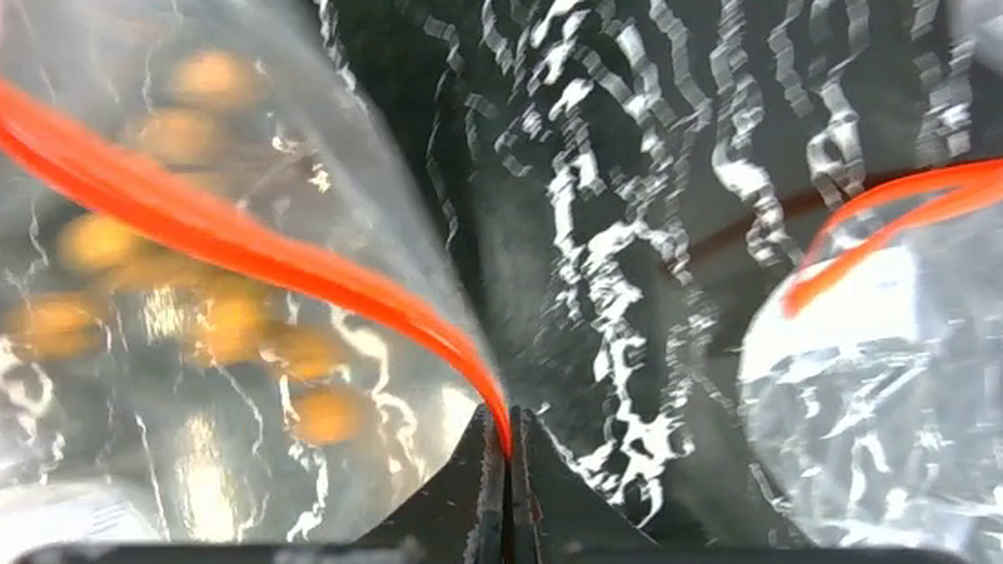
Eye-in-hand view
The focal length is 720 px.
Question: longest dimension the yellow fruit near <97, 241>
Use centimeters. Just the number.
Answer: 3.9

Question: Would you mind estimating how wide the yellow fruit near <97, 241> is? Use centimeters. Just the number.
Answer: 2.6

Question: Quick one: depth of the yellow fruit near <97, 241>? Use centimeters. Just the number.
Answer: 35.2

